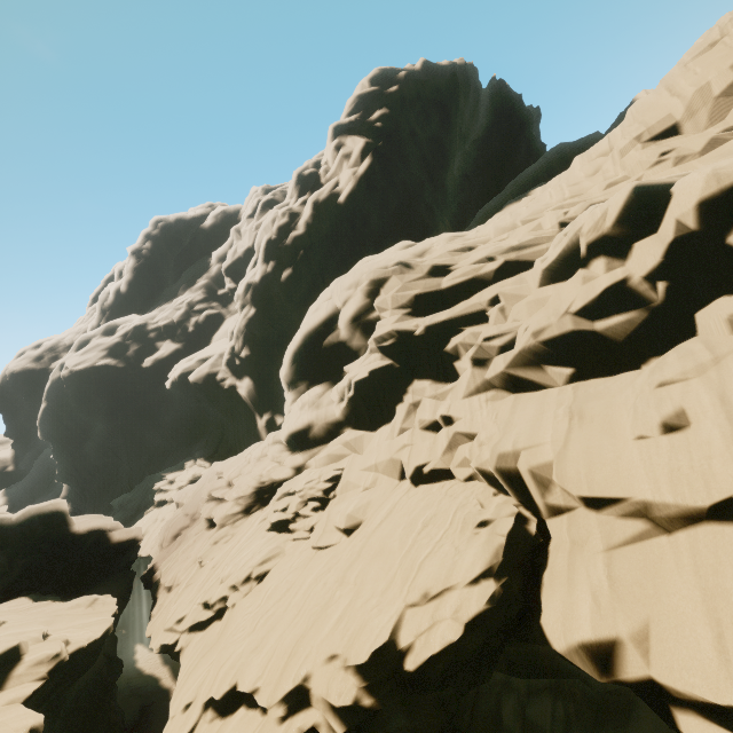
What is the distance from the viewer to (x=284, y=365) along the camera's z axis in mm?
26875

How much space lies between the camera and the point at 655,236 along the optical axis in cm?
1020

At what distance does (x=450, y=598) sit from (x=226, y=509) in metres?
18.8

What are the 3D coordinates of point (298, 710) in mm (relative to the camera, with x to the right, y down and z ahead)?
(-1591, 8033, 8555)

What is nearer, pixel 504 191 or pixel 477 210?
pixel 504 191

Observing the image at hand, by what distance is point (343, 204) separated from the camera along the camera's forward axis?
38062 mm

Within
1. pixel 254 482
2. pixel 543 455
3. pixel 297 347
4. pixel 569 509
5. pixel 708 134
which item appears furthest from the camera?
pixel 297 347

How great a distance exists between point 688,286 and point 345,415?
1572cm

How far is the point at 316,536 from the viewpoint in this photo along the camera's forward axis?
16047 mm

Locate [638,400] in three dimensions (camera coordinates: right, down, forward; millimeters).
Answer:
(6320, 785, 8516)

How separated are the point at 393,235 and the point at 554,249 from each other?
26.9m

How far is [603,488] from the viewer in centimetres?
787

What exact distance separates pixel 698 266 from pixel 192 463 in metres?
48.9

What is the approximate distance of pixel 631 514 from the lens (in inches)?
294

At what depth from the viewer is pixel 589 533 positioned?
26.3 feet

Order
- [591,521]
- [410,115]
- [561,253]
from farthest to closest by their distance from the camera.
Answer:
[410,115], [561,253], [591,521]

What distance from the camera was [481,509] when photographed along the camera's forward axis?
10453 millimetres

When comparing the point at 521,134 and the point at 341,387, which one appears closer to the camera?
the point at 341,387

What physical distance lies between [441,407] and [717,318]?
8720mm

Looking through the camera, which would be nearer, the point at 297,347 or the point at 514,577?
the point at 514,577

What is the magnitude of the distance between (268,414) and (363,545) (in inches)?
1151

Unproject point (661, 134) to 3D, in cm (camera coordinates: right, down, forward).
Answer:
(1514, -1190, 1881)

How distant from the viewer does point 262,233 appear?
45312 millimetres
